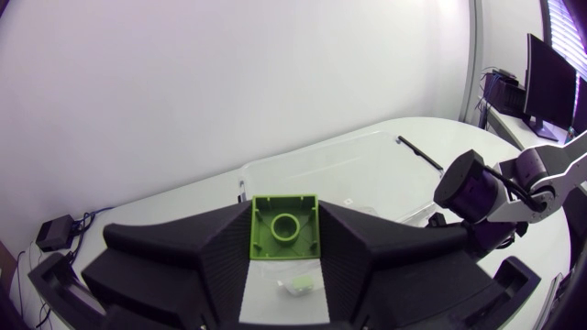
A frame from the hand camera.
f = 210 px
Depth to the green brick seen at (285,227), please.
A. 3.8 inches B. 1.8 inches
A
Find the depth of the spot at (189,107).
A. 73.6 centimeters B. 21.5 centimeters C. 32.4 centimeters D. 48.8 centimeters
D
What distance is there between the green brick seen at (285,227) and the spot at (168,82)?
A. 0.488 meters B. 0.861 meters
A
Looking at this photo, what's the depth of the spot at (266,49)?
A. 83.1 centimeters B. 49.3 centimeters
B
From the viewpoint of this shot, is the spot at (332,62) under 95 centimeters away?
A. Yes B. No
A
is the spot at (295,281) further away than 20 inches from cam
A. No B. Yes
A
